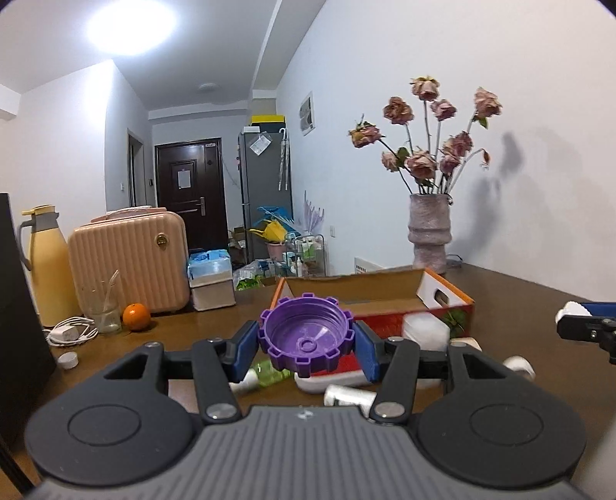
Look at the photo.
What distance is the point at (172, 204) from the camera at? A rough figure will do. -> 4.45 metres
Please tell me the depth of the point at (113, 356) as seen from the camera. A rough figure will do. -> 0.42 metres
As seen in the photo, which lies farther from the camera: the point at (210, 21) or the point at (503, 423)? -> The point at (210, 21)
Need depth of the point at (112, 377) from the camera. A rough figure will do. -> 0.07 metres
Work out how far the point at (263, 125) is from the camera's viewpoint. A rough figure will do. -> 3.13 metres
Does the gap between the lens and the point at (490, 94) exceed 0.28 metres? Write 1 for yes and 0 for no. -> 1
